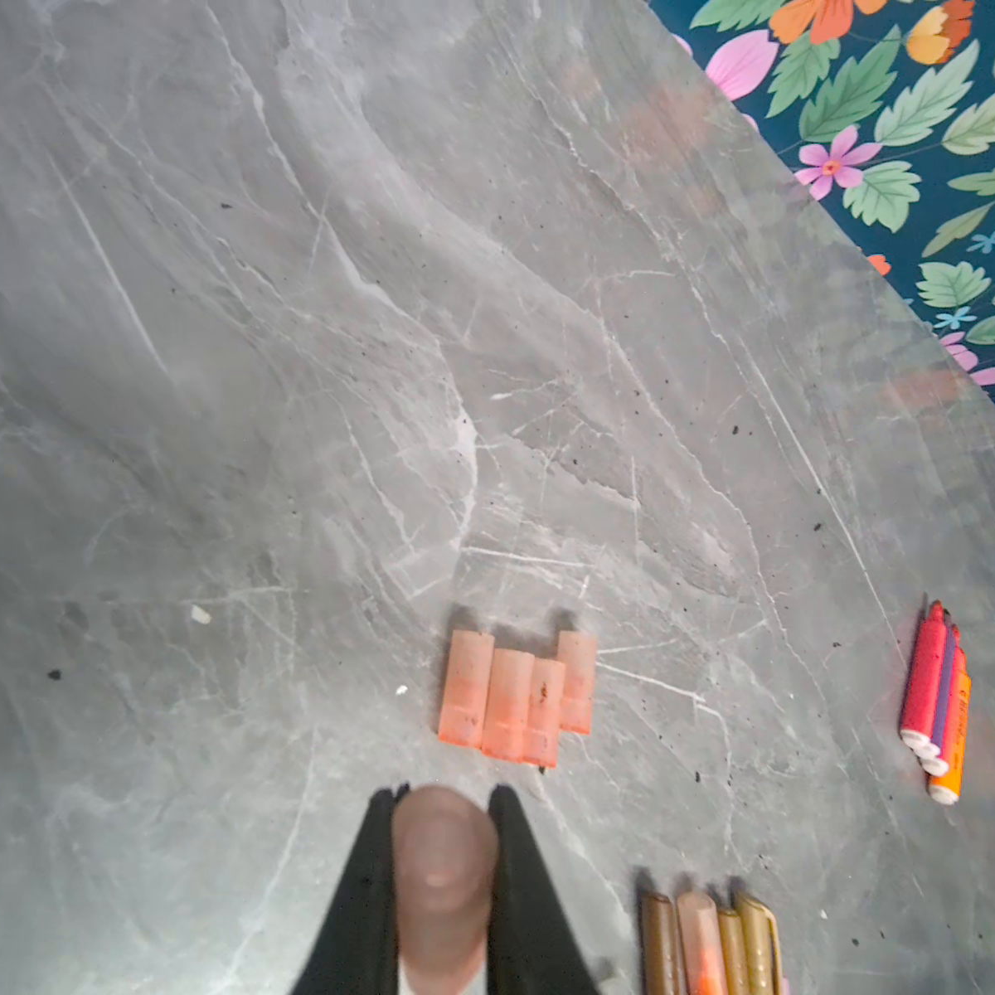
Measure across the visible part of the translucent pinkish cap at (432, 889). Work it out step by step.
Real size ≈ 1.3 cm
Opposite edges: (394, 889), (492, 889)
Apparent size = 492 − 394 = 98 px
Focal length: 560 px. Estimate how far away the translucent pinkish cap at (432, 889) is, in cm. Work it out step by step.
Distance from the camera = focal length × real size ÷ apparent size = 560 × 1.3 ÷ 98 = 7.4 cm
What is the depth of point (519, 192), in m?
0.263
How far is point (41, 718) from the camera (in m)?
0.139
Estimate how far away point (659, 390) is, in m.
0.298
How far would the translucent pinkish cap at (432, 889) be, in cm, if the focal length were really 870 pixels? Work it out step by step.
Distance from the camera = focal length × real size ÷ apparent size = 870 × 1.3 ÷ 98 = 11.5 cm
